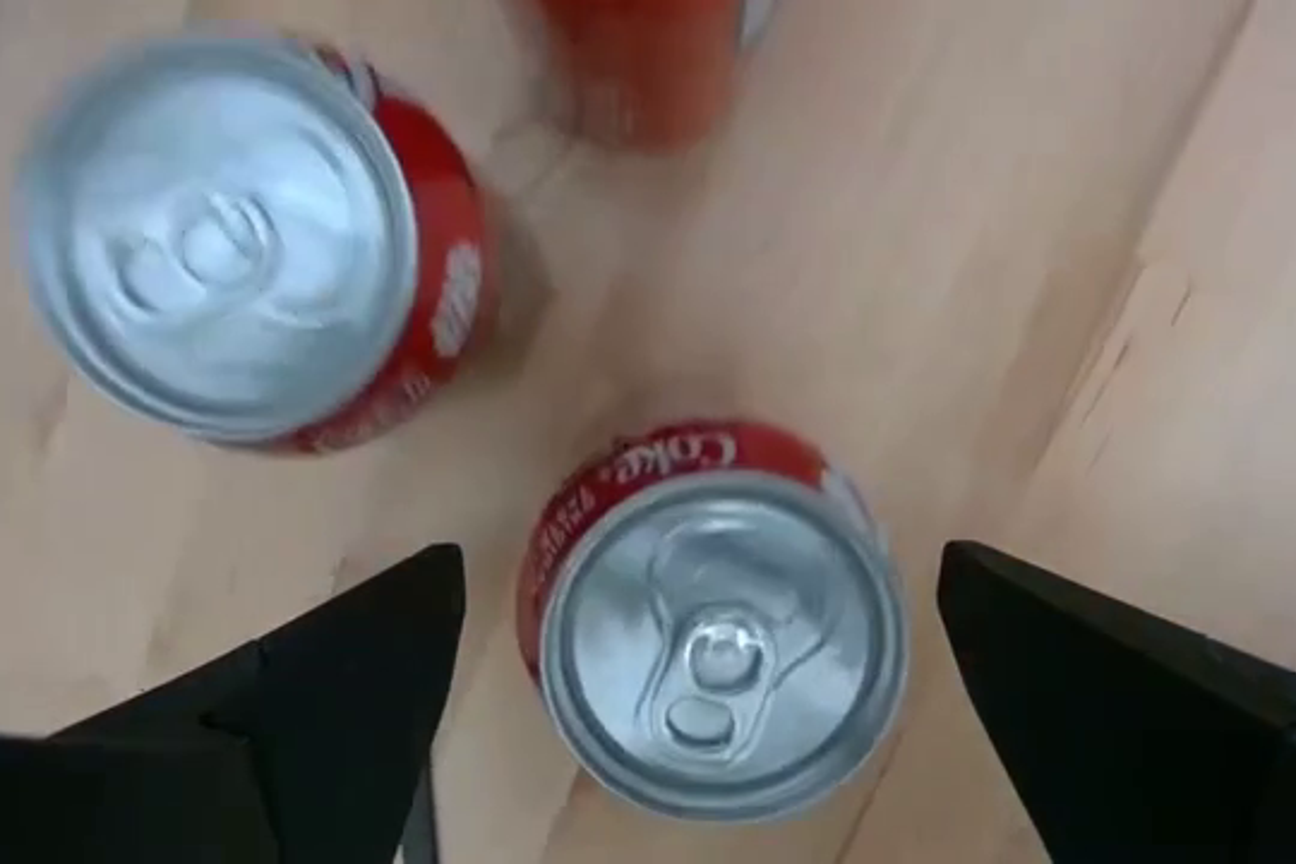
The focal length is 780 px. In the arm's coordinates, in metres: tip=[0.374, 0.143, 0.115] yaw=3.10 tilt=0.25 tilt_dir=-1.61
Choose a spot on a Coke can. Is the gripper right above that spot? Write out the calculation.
Coke can: at (646, 51)
Spot straight below the gripper: (710, 566)
Error right in the image ≈ -0.009 m
Error up in the image ≈ 0.086 m
Image right, in the arm's axes = (cos(yaw), sin(yaw)) = (cos(3.10), sin(3.10)) = (-0.999, 0.042)
Image up, in the arm's axes = (-sin(yaw), cos(yaw)) = (-0.042, -0.999)
Move = error right × image right + error up × image up = -0.009 × (-0.999, 0.042) + 0.086 × (-0.042, -0.999) = (0.005, -0.086) m
Goal = tip + move = (0.374, 0.143) + (0.005, -0.086) = (0.379, 0.057) m
Length of the move = √(0.005² + (-0.086)²) = 0.086 m
Lined up (within 0.02 m)? 0.086 ≥ 0.02, so no
